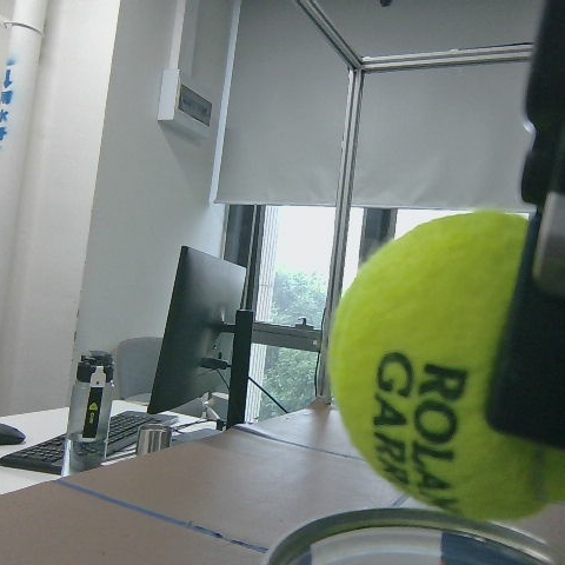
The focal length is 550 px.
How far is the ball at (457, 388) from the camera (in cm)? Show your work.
Actual size ~ 7.7 cm
Edge pixels: (405, 235), (502, 518)
Size in the image = sqrt((502 - 405)**2 + (518 - 235)**2) = 299 px
Distance from the camera = focal length * actual size / size in the image = 550 * 7.7 / 299 = 14.2 cm
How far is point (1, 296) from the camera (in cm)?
230.5
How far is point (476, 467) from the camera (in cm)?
13.3
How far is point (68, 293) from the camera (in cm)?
225.5
